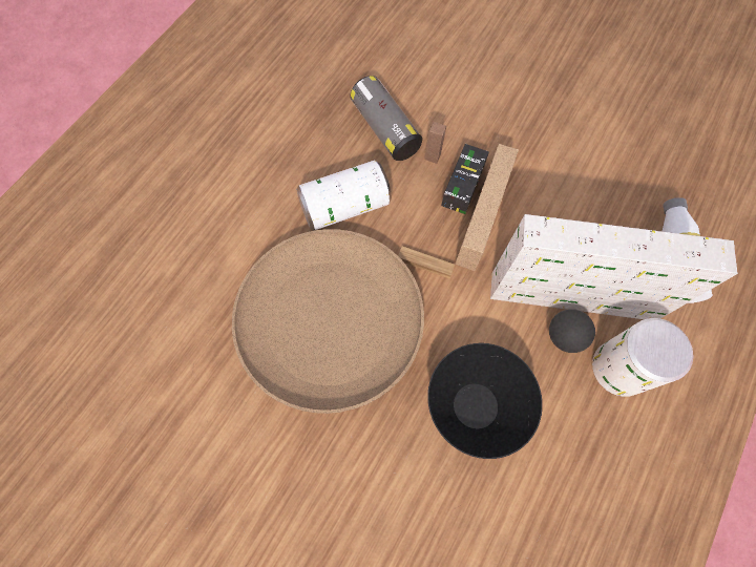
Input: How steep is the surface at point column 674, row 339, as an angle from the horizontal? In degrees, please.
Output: 0
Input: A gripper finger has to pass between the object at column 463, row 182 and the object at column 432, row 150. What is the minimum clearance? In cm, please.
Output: 3.1
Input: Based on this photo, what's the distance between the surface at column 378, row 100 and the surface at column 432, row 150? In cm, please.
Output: 11.0
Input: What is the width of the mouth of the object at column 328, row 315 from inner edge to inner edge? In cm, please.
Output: 24.2
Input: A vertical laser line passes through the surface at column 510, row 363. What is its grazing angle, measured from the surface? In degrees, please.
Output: 26
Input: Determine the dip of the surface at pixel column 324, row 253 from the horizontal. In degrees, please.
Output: 24
